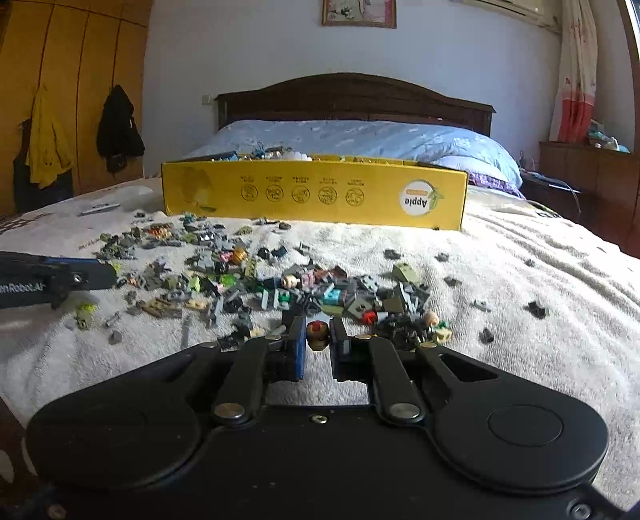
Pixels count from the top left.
The depth gap between the spot at pixel column 513, row 371 and the farther spot at pixel column 105, row 145 is 1.791 metres.
The nearer to the camera, of the spot at pixel column 209, row 59 and the spot at pixel column 401, row 343, is the spot at pixel column 401, row 343.
The spot at pixel column 86, row 247 sits 0.309 metres from the camera.
The spot at pixel column 394, row 224 lies at roughly 0.451 metres from the camera.
The camera is separated from the spot at pixel column 138, row 333 by 0.177 metres.
